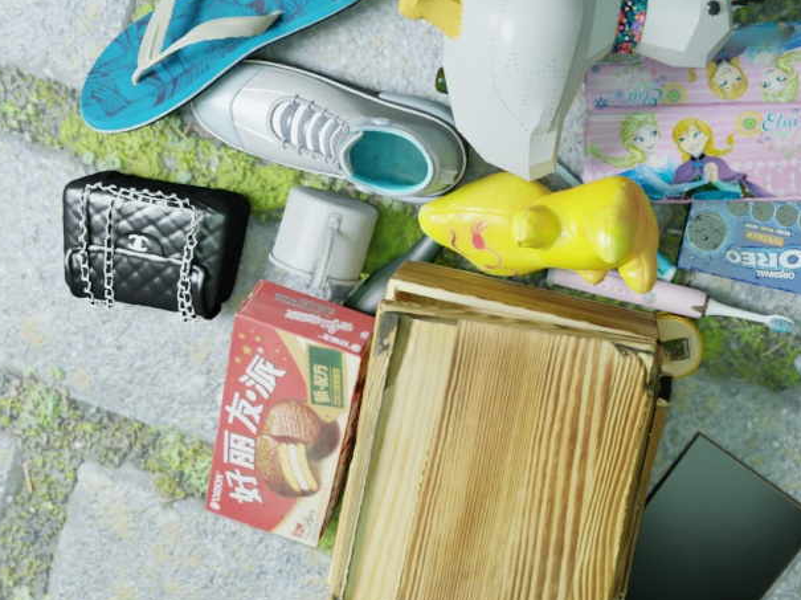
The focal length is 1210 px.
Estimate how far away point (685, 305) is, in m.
1.067
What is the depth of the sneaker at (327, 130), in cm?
102.9
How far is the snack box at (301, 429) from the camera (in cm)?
107.6
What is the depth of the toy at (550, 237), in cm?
101.6
